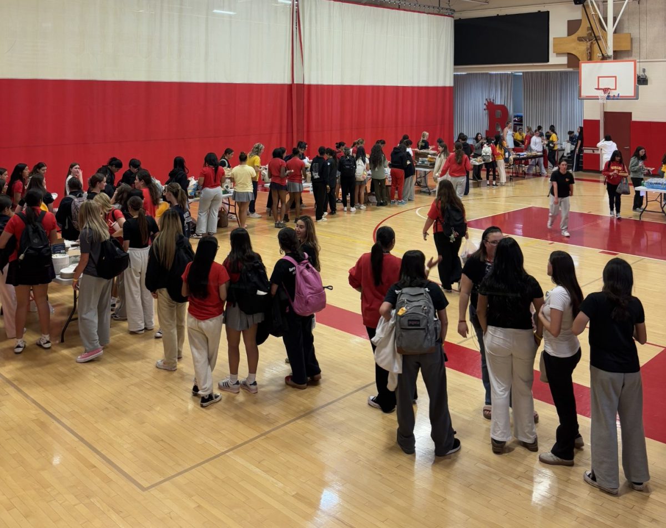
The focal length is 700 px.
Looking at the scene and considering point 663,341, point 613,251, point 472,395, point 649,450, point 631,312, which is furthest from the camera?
point 613,251

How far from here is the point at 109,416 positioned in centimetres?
592

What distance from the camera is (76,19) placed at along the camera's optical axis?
48.0 ft

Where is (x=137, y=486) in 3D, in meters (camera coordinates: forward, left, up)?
(4.86, 1.36, -1.55)

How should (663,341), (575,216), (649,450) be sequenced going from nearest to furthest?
1. (649,450)
2. (663,341)
3. (575,216)

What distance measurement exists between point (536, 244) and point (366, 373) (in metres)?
6.47

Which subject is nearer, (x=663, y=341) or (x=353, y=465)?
(x=353, y=465)

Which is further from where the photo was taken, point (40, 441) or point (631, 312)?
point (40, 441)

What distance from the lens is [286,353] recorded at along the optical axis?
7.03m

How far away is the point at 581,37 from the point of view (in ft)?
69.2

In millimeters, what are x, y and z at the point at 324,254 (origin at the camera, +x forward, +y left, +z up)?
(11539, 133, 160)

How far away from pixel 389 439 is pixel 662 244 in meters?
8.71

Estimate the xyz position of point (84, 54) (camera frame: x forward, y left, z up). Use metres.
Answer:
(14.91, 5.30, 4.48)

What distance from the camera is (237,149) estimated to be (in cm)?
1836

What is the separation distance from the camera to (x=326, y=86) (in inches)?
800

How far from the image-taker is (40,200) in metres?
6.83

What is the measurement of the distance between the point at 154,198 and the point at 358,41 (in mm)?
14116

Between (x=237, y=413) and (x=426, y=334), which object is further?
(x=237, y=413)

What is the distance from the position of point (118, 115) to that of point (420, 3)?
1247 cm

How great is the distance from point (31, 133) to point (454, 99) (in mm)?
19404

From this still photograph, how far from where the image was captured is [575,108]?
85.7 feet

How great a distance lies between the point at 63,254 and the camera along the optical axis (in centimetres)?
799

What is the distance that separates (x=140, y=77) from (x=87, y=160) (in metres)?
2.27
